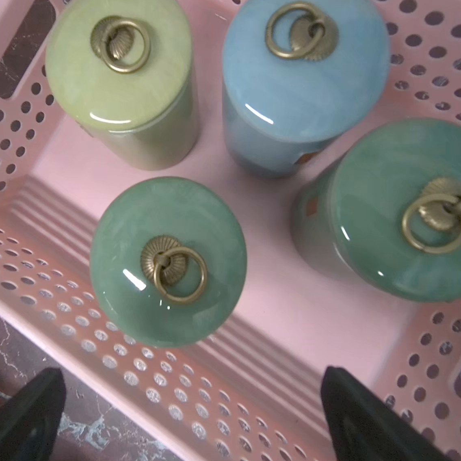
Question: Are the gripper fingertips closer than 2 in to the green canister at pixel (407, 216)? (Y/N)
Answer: N

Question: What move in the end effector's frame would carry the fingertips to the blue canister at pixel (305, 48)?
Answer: 1.9 in right, 3.9 in up, 3.0 in forward

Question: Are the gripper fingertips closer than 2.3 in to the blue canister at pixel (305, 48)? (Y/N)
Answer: N

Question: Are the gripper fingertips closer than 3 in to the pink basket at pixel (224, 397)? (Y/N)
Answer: N

